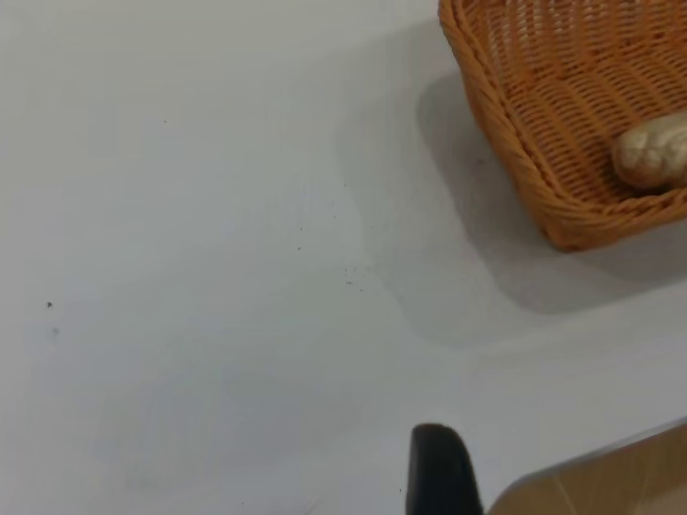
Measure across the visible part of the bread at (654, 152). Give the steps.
Physical span ≈ 4.2 cm
Opposite edges: (653, 119), (657, 187)
Span in the image = √((657 - 653)² + (187 - 119)²) = 68 px
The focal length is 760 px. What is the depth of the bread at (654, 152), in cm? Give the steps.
Distance = focal length × physical span / span in the image = 760 × 4.2 / 68 = 46.9 cm
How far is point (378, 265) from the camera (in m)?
0.492
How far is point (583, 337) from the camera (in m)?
0.461
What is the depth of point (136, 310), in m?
0.489
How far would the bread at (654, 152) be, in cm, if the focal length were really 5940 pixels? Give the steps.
Distance = focal length × physical span / span in the image = 5940 × 4.2 / 68 = 366.9 cm
